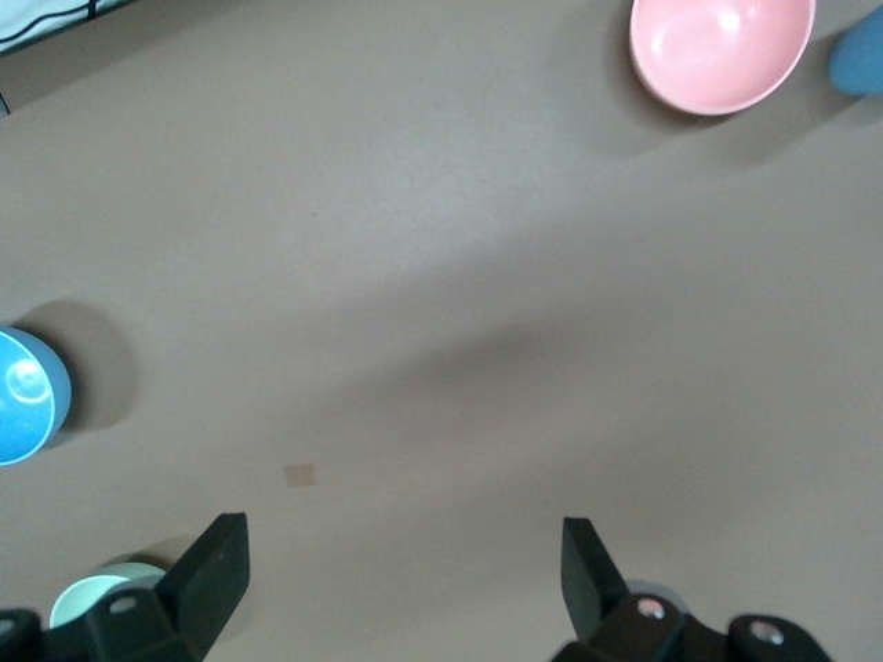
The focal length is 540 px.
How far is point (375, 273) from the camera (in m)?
0.50
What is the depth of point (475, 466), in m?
0.54
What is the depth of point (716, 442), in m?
0.52
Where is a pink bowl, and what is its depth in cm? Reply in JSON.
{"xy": [720, 50], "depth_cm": 44.3}
